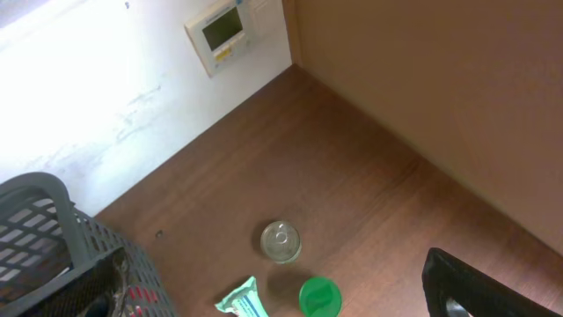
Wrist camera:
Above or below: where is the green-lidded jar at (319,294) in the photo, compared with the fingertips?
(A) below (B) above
A
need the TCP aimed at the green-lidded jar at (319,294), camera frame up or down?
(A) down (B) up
A
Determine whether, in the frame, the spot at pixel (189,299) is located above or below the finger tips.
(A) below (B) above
A
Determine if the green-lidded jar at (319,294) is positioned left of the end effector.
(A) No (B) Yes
A
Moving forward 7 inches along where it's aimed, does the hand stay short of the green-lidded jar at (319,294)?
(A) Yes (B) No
A
